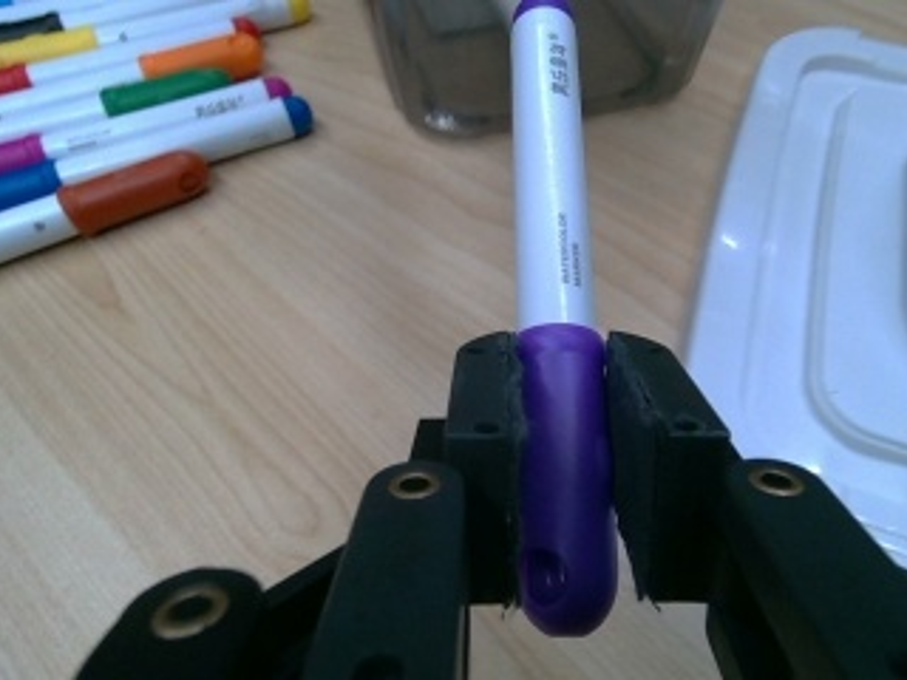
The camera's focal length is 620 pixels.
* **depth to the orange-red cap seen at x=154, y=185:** 21.4 cm
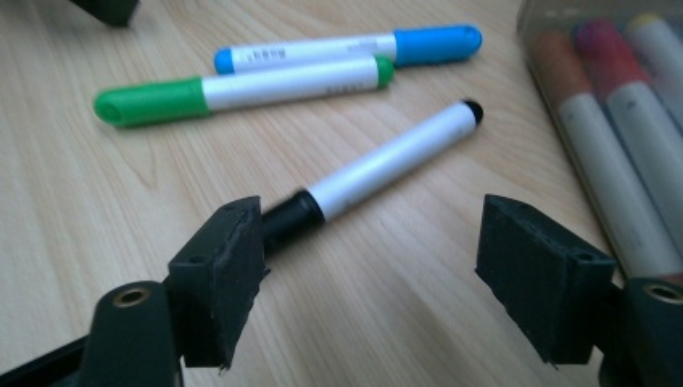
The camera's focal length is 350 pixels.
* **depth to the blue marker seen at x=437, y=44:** 17.5 cm
